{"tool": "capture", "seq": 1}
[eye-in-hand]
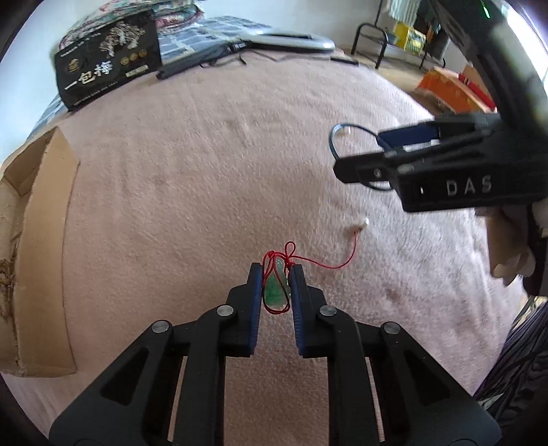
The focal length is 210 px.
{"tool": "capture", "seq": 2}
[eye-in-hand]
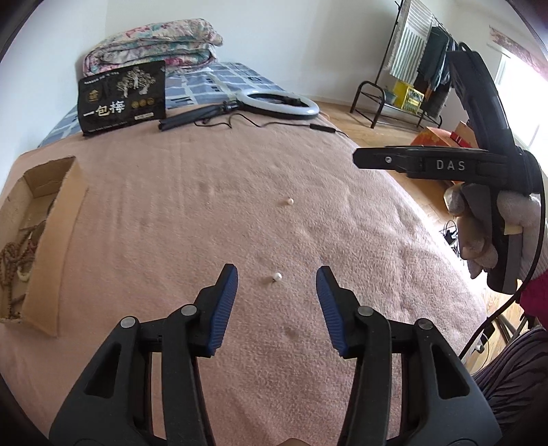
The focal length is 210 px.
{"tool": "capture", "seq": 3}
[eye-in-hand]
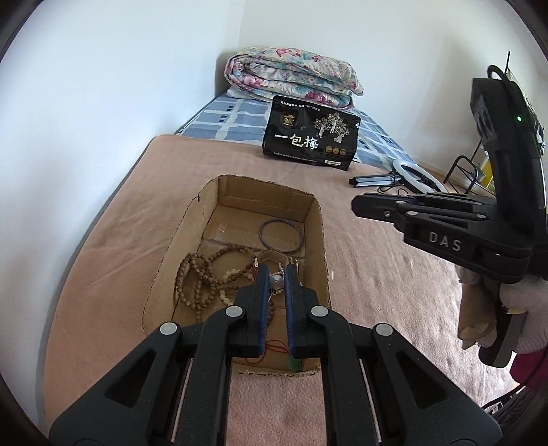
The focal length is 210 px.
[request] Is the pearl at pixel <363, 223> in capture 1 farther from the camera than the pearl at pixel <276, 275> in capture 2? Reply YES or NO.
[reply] NO
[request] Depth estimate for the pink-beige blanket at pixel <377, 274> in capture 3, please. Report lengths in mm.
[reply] approx. 309mm
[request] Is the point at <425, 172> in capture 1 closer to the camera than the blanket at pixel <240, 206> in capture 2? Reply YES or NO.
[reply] YES
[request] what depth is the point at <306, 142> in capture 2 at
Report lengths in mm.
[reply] approx. 438mm
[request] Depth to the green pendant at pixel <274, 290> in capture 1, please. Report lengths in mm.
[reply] approx. 117mm
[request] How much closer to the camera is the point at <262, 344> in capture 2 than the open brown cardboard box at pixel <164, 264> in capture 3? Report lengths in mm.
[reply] 29mm
